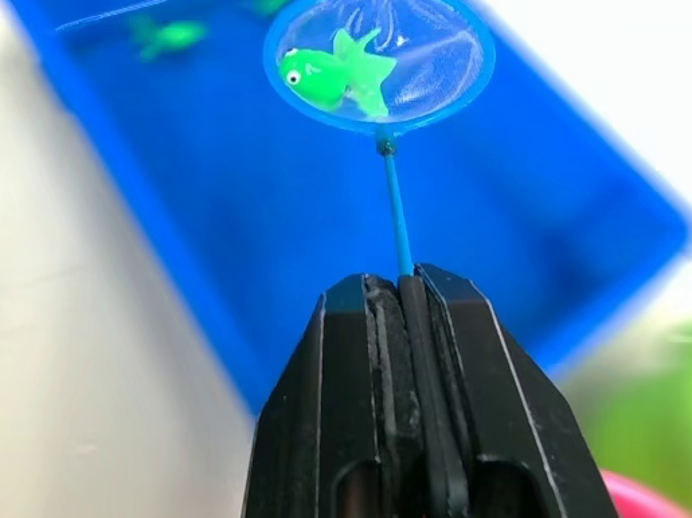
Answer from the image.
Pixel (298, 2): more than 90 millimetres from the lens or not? Yes
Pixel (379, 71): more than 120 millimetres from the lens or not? Yes
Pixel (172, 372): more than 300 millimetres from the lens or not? No
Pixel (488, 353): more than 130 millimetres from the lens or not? No
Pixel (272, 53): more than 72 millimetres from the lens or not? Yes
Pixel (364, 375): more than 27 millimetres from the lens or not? Yes
